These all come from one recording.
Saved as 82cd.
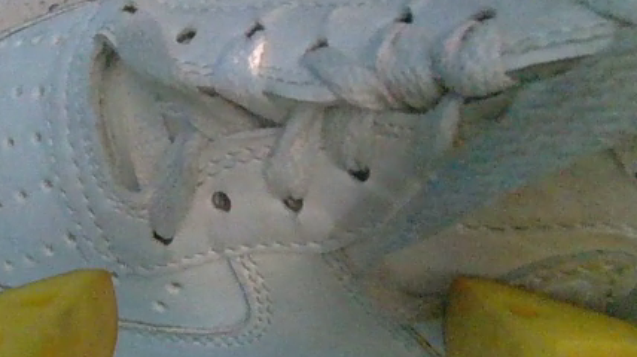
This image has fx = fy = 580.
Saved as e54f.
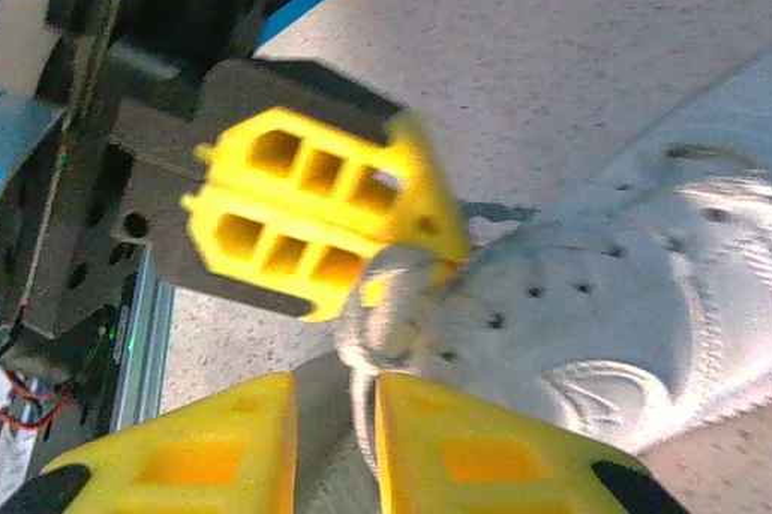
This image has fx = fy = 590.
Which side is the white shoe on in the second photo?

Right

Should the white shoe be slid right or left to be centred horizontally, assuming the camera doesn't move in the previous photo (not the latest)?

Right

